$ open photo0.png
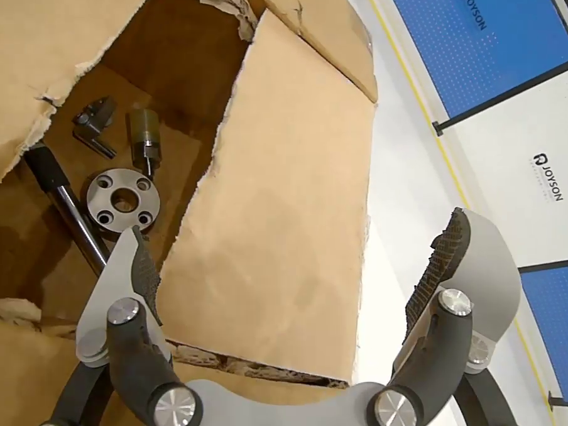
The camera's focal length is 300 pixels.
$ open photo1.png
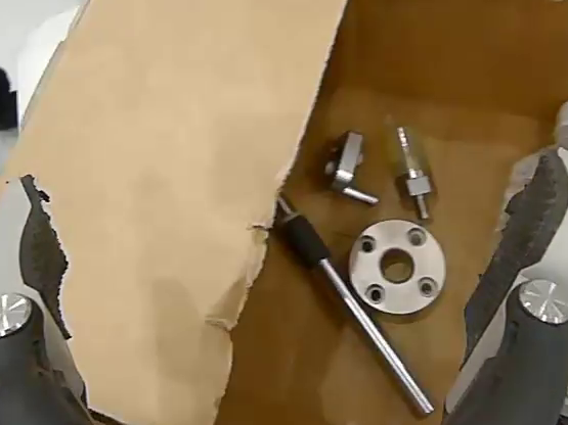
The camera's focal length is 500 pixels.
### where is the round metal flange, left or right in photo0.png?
left

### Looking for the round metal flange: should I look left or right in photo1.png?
right

